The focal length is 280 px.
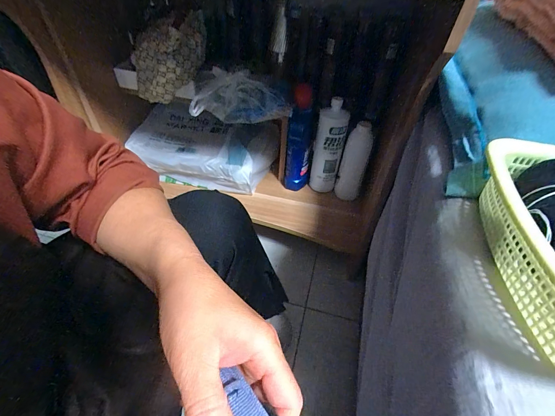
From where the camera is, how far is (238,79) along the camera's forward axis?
63.3cm

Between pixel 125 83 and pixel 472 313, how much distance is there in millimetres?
890

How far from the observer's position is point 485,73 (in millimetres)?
367

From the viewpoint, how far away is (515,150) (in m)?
0.261

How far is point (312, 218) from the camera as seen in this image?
759mm

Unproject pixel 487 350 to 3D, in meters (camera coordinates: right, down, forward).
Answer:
(0.147, 0.100, 0.196)

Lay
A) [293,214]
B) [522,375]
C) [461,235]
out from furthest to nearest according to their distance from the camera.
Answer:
[293,214] > [461,235] > [522,375]

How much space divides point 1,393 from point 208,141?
793 millimetres

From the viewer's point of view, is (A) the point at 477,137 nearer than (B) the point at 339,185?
Yes

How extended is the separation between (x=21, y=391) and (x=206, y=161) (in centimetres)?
62.5

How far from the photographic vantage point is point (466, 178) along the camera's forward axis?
300 millimetres

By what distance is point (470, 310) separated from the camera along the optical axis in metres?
0.220

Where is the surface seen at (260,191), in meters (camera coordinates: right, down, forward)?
(-0.049, -0.048, 0.832)

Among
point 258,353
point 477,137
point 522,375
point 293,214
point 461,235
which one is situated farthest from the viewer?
point 293,214

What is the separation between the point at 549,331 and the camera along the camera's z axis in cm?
18.1

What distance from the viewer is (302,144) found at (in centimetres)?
74.4

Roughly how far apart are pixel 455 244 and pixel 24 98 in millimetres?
380

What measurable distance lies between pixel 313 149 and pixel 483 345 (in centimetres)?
60.7

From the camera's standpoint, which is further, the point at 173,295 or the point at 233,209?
the point at 233,209

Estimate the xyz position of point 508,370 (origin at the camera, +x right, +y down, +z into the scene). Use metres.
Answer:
(0.153, 0.108, 0.185)

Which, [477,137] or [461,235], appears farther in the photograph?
[477,137]

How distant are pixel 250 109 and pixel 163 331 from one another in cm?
59.3

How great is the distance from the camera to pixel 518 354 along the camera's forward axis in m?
0.190
